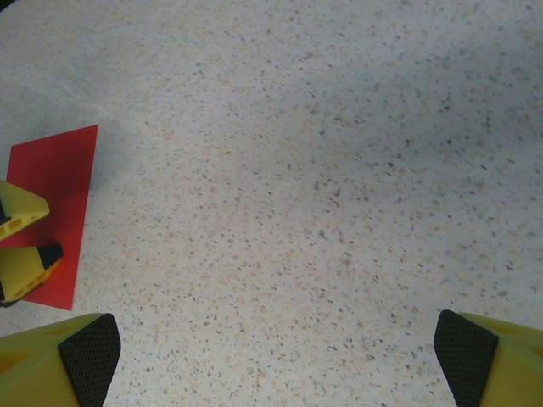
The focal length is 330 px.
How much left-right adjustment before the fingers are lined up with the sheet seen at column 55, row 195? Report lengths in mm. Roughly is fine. left: 251 mm
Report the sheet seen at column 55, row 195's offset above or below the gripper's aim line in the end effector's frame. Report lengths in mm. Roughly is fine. down: 83 mm
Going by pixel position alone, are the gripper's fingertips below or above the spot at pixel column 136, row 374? above
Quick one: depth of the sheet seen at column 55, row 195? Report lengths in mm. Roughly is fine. 377 mm
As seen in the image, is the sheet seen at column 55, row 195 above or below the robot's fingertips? above
